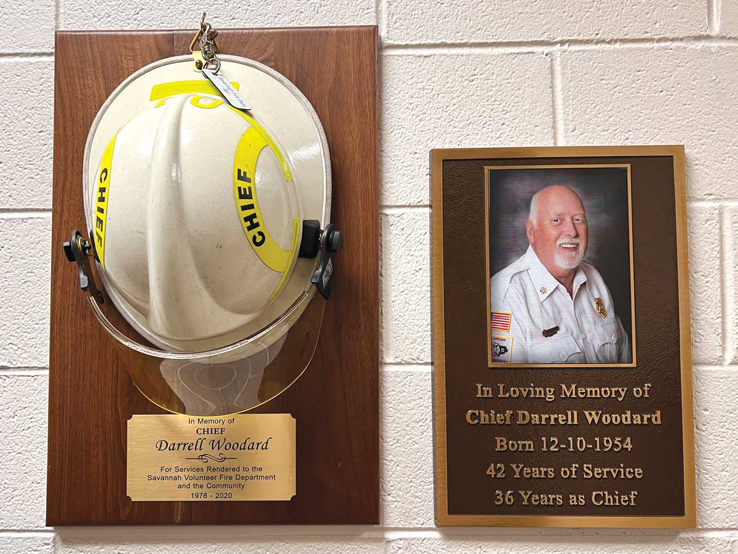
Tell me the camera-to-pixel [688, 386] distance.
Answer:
Around 41.7 in.
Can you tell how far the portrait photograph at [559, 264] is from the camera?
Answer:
Around 42.4 in.
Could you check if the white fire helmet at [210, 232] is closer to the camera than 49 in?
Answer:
Yes.
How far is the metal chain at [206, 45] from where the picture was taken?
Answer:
Around 40.9 in.
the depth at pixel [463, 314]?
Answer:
Around 42.4 in.
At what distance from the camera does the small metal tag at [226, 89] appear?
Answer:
Around 38.8 in.
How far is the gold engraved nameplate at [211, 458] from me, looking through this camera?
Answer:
Around 41.9 in.
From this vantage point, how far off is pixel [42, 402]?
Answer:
Around 42.9 in.
